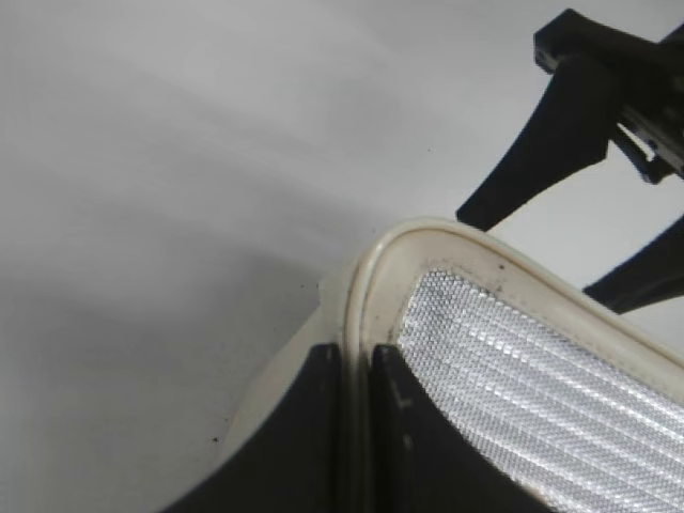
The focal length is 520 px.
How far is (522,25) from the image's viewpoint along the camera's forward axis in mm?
434

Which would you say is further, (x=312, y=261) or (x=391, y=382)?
(x=312, y=261)

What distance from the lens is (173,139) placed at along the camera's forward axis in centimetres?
29.8

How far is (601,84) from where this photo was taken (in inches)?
7.49

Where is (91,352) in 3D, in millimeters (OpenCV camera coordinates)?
(-114, 51, 240)

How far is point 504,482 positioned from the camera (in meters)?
0.069

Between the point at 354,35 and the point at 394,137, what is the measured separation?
86 millimetres

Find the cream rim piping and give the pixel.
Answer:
(424, 226)

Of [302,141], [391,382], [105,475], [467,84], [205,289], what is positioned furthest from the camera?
[467,84]

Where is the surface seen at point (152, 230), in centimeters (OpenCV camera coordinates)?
(-9.8, -0.5, 27.2)

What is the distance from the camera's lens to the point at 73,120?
285 mm

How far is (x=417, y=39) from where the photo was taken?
392 millimetres

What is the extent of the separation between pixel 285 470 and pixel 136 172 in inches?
9.61

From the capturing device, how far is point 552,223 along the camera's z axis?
35.3 cm

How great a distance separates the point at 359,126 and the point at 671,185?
24.9 cm

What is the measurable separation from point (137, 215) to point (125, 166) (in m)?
0.030

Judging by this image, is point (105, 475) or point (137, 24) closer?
point (105, 475)

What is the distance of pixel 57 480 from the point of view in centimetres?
21.7
